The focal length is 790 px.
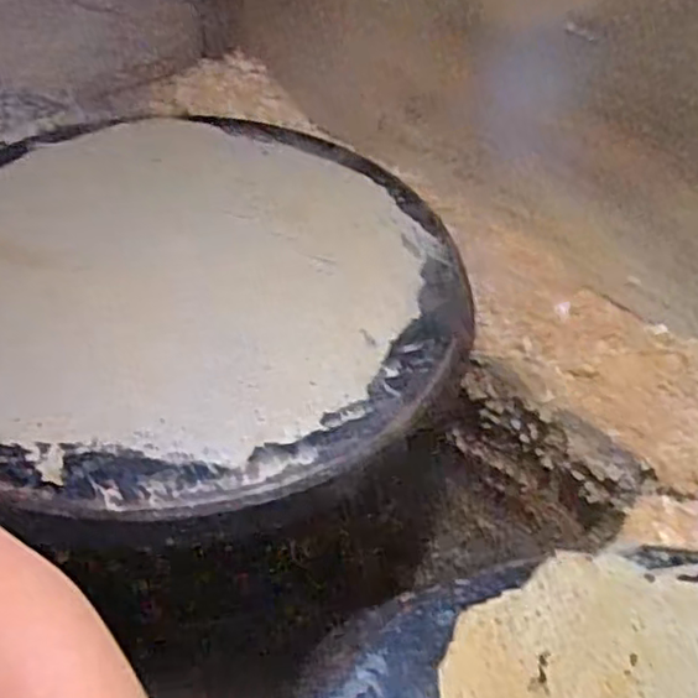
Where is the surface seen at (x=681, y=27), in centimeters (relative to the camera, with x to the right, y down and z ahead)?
(32.9, -32.0, 79.3)

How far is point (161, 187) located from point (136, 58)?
0.400 m

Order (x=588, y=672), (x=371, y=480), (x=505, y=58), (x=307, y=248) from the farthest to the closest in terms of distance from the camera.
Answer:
(x=505, y=58) → (x=307, y=248) → (x=371, y=480) → (x=588, y=672)

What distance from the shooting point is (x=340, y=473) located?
65.2 cm

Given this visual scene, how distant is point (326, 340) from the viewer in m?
0.748

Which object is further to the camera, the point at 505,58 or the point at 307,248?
the point at 505,58

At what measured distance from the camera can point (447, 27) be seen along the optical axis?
991mm

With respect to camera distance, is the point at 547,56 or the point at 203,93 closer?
the point at 547,56

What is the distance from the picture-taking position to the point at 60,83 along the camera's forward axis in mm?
1098

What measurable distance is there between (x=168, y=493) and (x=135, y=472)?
0.035m

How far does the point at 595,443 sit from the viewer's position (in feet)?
2.845

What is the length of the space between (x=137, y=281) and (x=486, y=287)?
1.406 feet

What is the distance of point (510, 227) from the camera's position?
3.324ft

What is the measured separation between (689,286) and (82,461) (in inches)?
26.52

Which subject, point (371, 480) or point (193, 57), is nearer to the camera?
point (371, 480)

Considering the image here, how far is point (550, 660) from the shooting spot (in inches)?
19.09

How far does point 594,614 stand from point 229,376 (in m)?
0.350

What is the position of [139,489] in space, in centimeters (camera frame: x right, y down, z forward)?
(-16.5, 11.0, 61.8)

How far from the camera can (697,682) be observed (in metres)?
0.533

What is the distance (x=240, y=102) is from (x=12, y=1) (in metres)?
0.364

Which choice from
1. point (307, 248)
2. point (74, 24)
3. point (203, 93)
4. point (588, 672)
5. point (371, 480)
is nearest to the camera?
point (588, 672)

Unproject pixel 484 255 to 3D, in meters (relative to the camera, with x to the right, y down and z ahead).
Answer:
(0.169, -0.118, 0.998)

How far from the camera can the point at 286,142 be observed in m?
0.995
